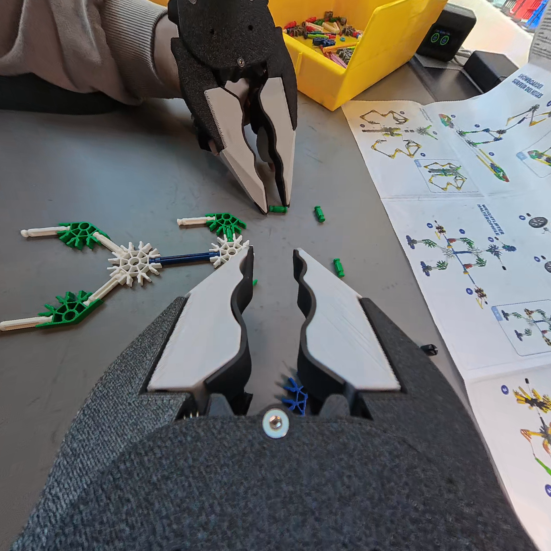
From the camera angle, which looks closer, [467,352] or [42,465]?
[42,465]

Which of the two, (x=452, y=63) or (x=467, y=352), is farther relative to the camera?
(x=452, y=63)

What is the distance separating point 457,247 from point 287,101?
222 mm

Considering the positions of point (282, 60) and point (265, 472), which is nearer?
point (265, 472)

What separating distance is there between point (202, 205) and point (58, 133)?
16.9cm

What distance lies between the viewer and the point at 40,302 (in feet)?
0.538

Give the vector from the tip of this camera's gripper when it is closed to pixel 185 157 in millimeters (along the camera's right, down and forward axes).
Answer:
(-95, -110, 92)

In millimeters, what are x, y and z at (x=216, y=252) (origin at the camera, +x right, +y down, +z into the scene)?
(-50, -19, 196)

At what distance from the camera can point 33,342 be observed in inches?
6.04

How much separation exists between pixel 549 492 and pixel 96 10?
511mm

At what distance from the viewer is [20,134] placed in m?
0.226

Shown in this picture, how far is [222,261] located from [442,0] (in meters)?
0.505

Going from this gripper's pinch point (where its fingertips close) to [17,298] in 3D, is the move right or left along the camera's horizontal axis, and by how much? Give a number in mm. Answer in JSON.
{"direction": "left", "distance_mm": 182}

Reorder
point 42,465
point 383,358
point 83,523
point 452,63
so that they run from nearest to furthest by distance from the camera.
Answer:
point 83,523, point 383,358, point 42,465, point 452,63

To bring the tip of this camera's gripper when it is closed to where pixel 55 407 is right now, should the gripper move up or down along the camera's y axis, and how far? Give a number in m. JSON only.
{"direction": "down", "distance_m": 0.095}

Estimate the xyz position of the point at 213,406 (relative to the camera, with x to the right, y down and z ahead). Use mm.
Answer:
(-15, 33, 58)

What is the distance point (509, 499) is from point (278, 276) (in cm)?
21.6

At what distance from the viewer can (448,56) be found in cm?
43.6

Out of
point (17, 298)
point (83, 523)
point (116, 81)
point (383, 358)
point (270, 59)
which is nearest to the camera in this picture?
point (83, 523)

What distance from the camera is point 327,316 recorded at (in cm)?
8.6

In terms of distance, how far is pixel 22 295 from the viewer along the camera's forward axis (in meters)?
0.164

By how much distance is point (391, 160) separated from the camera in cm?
29.1

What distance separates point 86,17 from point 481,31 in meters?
4.274

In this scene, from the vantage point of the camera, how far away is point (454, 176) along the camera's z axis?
292mm

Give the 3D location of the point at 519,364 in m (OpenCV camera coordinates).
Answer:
(0.205, 0.075, 0.194)

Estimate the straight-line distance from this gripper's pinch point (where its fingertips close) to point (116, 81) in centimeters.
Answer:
25.4

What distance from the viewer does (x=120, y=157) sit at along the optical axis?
23.2 cm
